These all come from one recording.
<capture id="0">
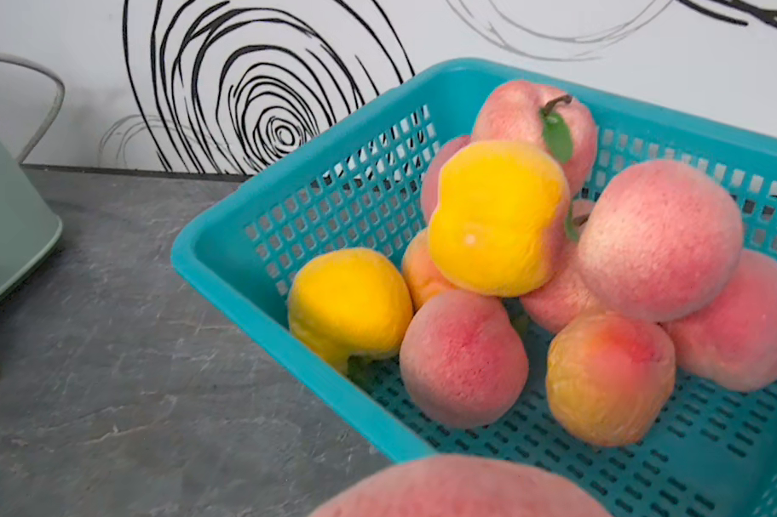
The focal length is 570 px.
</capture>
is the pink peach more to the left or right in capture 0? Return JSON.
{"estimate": "right"}
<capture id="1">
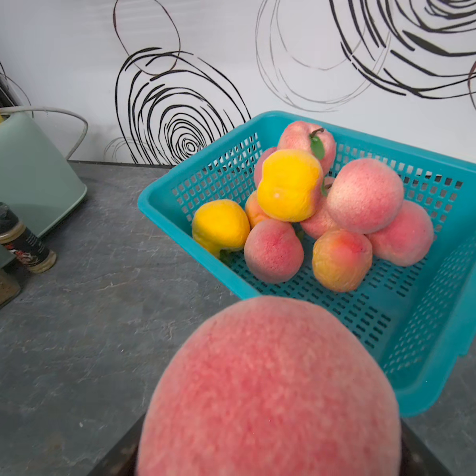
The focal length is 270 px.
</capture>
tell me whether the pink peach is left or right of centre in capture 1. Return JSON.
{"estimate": "right"}
